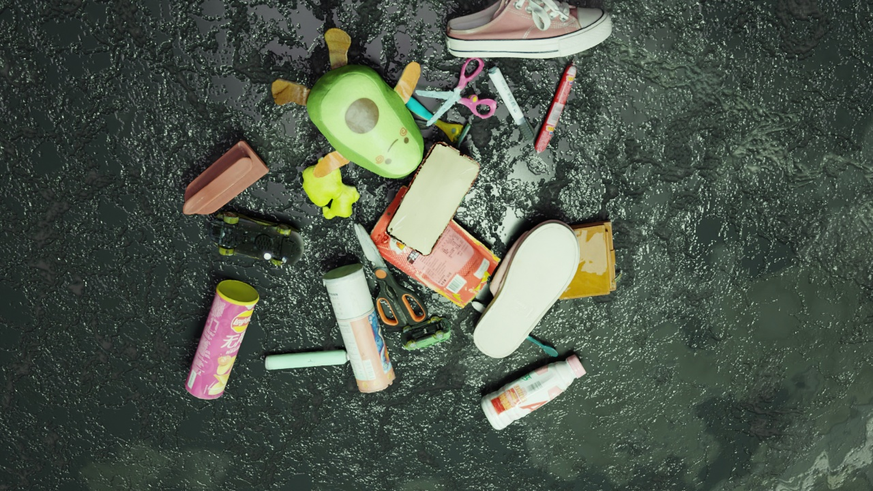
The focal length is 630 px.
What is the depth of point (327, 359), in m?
1.124
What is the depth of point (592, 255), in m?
1.055
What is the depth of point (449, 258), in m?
1.010
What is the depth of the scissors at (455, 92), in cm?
95.8
